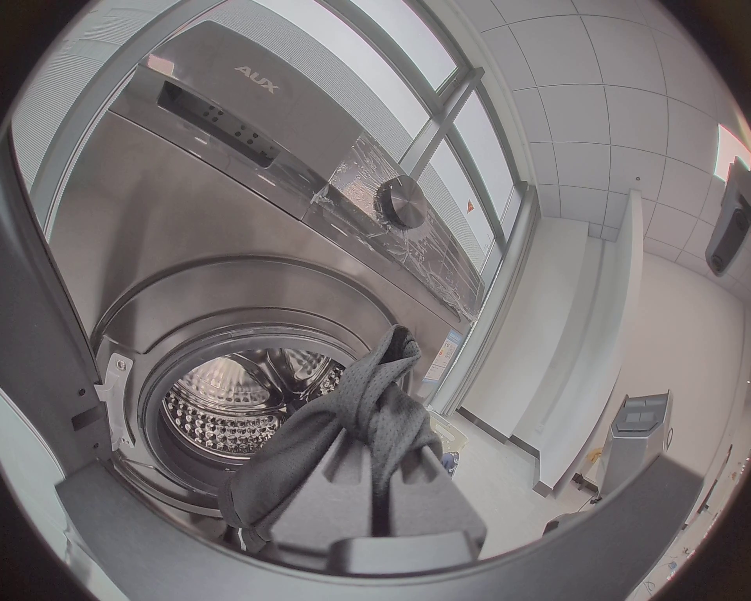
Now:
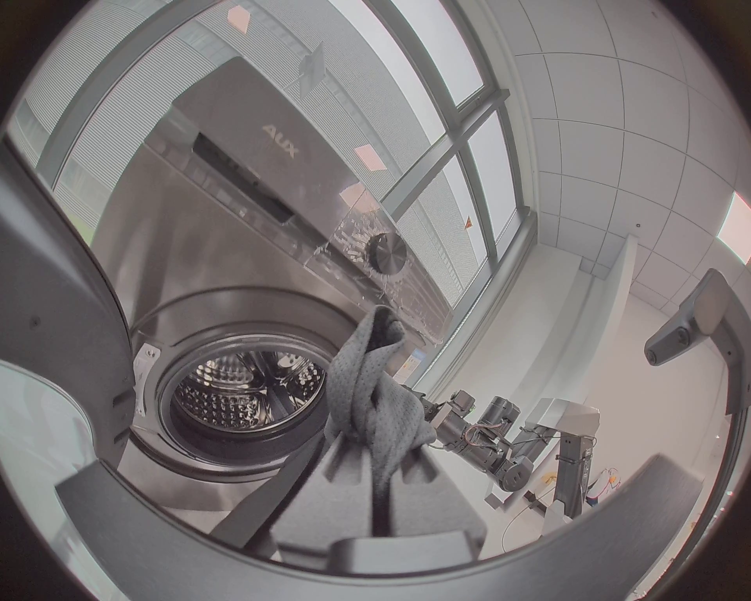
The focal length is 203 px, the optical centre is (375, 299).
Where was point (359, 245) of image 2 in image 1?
[368, 193]
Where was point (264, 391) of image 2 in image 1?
[284, 409]
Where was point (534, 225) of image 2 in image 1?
[535, 199]
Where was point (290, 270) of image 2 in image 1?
[288, 231]
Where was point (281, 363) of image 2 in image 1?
[297, 375]
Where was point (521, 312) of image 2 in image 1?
[539, 289]
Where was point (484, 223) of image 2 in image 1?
[486, 204]
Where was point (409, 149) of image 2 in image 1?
[397, 139]
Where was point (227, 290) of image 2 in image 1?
[202, 266]
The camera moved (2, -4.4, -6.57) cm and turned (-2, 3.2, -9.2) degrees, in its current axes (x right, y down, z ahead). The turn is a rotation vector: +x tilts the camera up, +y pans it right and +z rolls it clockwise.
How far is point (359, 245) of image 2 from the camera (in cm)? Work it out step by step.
Match in image 1: (368, 193)
Lens distortion: too large to triangulate
Estimated depth ≈ 24.6 cm
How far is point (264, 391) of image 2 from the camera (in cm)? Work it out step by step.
Match in image 1: (284, 409)
Lens distortion: too large to triangulate
Estimated depth ≈ 58.9 cm
